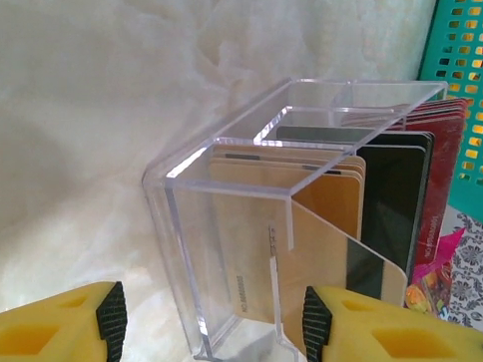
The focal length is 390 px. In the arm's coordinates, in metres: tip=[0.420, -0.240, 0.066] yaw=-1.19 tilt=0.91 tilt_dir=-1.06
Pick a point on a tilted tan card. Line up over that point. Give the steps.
Tilted tan card: at (338, 261)
Where the gripper would land: (93, 236)
Offset right in the image ≈ 0.047 m
Offset up in the image ≈ -0.008 m
Image right, in the arm's axes = (cos(yaw), sin(yaw)) = (cos(-1.19), sin(-1.19)) = (0.372, -0.928)
Image up, in the arm's axes = (-sin(yaw), cos(yaw)) = (0.928, 0.372)
Move = offset right × image right + offset up × image up = 0.047 × (0.372, -0.928) + (-0.008) × (0.928, 0.372) = (0.010, -0.047) m
New position = tip + move = (0.420, -0.240) + (0.010, -0.047) = (0.430, -0.287) m
Length of the move = √(0.010² + (-0.047)²) = 0.048 m
Lined up before moving (within 0.02 m)? 0.048 ≥ 0.02, so no
